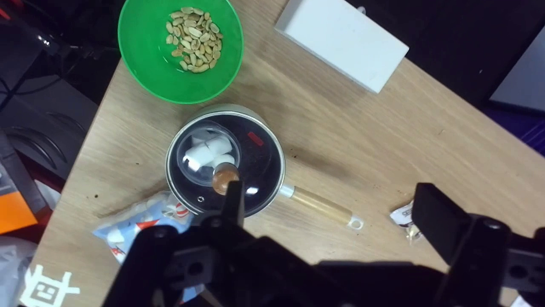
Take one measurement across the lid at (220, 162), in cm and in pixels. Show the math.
True span ≈ 15.8 cm
Edge pixels: (167, 159), (284, 166)
Apparent span = √((284 - 167)² + (166 - 159)²) = 117 px
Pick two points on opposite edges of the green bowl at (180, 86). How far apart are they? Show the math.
True span ≈ 15.2 cm
Edge pixels: (121, 52), (242, 52)
Apparent span = 242 - 121 = 121 px
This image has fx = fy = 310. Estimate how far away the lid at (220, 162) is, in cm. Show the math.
Depth = focal length × true span / apparent span = 310 × 15.8 / 117 = 41.9 cm
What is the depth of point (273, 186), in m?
0.441
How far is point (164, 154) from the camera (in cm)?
49.8
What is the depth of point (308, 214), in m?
0.581
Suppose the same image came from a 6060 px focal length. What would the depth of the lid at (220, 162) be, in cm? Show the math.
Depth = focal length × true span / apparent span = 6060 × 15.8 / 117 = 818.4 cm
